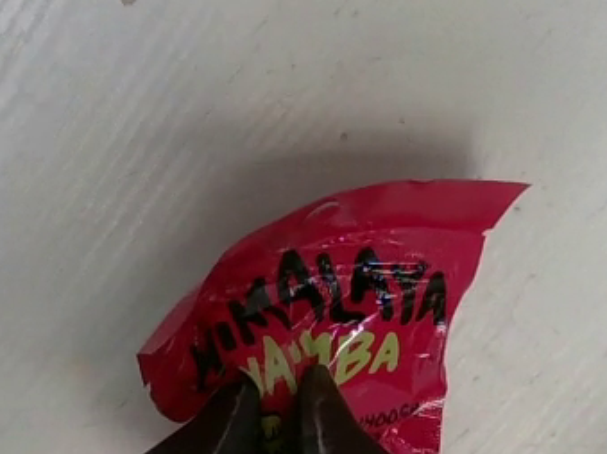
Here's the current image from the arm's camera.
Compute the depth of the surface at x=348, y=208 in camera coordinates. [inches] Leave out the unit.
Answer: 5.5
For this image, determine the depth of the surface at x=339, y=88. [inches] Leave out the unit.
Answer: 5.8
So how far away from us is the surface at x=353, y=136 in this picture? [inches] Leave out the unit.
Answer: 5.9
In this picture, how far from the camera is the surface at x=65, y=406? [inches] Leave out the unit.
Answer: 6.0
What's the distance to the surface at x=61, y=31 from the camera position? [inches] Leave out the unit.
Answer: 5.3
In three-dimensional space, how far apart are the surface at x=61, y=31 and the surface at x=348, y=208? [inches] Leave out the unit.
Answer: 2.5
